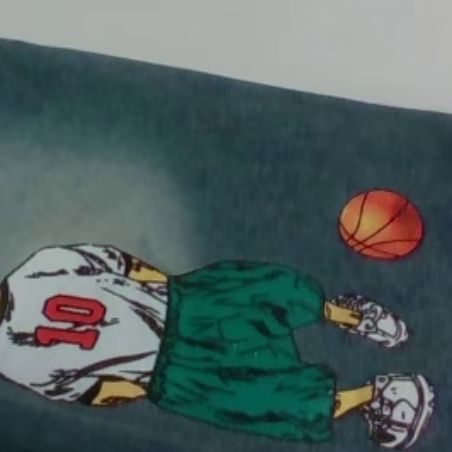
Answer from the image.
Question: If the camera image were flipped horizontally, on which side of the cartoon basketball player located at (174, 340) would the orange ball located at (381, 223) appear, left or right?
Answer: left

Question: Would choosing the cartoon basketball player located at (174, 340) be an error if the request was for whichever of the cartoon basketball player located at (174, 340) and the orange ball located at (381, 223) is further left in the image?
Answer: no

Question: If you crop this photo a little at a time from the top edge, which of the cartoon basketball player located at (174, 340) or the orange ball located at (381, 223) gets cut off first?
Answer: the orange ball

